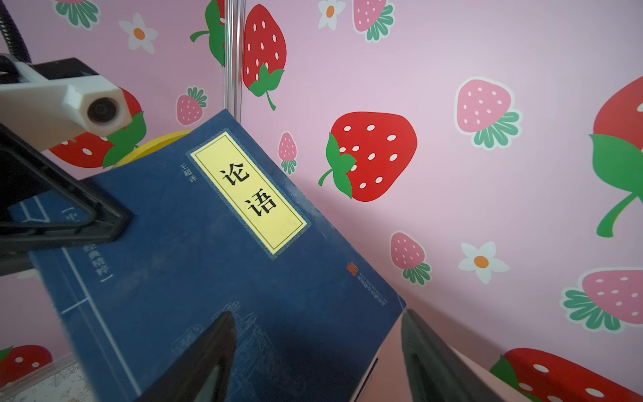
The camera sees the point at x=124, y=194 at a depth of 6 in.
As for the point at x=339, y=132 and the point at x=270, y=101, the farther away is the point at x=270, y=101.
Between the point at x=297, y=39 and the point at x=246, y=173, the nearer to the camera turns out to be the point at x=246, y=173.
